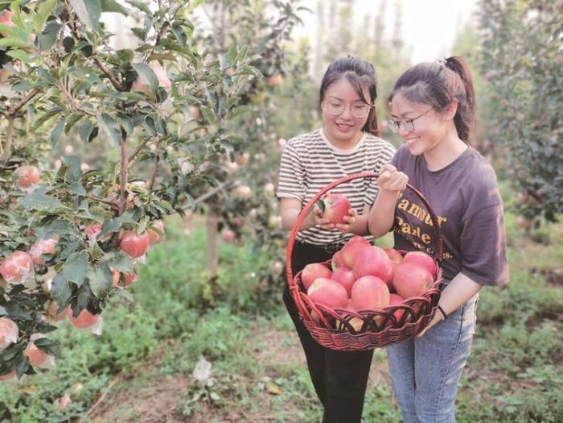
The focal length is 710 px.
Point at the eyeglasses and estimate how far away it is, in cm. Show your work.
Position in the image: (353, 108)
Endpoints: (326, 105), (369, 109)
Span in pixels = √((369 - 326)² + (109 - 105)²) = 43 px
True span ≈ 12.7 cm
Depth = focal length · true span / span in pixels = 710 · 12.7 / 43 = 209.7 cm
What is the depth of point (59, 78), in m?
1.655
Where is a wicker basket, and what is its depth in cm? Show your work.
Position in the image: (371, 319)
Endpoints: (287, 251), (416, 333)
Span in pixels = √((416 - 287)² + (333 - 251)²) = 153 px
True span ≈ 36.2 cm
Depth = focal length · true span / span in pixels = 710 · 36.2 / 153 = 168.0 cm
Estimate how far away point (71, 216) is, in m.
1.730
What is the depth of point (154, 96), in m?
1.781
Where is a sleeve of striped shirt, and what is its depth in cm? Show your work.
Position in the image: (290, 175)
Endpoints: (289, 143), (291, 197)
Span in pixels = √((291 - 289)² + (197 - 143)²) = 54 px
True span ≈ 16.8 cm
Depth = focal length · true span / span in pixels = 710 · 16.8 / 54 = 220.9 cm
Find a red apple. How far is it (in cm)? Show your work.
Position in the image: (411, 279)
Endpoints: (393, 276), (432, 283)
Span in pixels = √((432 - 393)² + (283 - 276)²) = 40 px
True span ≈ 9.7 cm
Depth = focal length · true span / span in pixels = 710 · 9.7 / 40 = 172.2 cm
